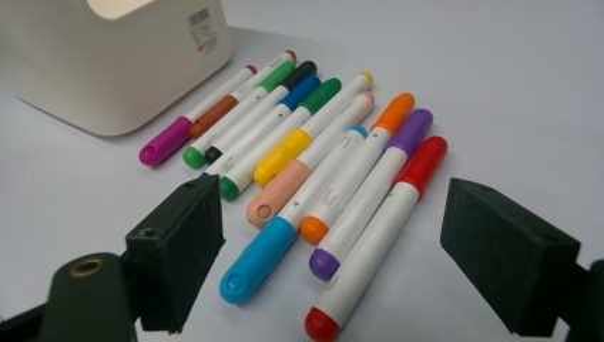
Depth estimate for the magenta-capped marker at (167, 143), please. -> 237 millimeters.
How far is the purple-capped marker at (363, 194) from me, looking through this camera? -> 177 millimeters.
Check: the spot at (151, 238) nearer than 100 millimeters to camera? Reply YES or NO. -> YES.
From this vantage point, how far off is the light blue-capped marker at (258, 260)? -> 155 millimeters.
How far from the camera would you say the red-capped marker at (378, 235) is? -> 158 millimeters.
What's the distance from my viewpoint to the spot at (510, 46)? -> 279 millimeters.
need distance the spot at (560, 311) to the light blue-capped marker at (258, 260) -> 118 millimeters.
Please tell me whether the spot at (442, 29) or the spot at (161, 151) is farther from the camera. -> The spot at (442, 29).
